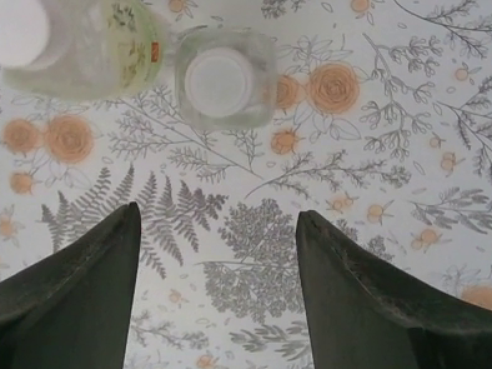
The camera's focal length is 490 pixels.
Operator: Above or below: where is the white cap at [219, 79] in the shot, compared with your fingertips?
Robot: above
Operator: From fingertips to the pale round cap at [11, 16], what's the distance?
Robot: 103 mm
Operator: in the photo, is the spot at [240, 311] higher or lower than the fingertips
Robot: lower
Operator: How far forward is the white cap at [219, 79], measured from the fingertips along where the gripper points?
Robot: 91 mm
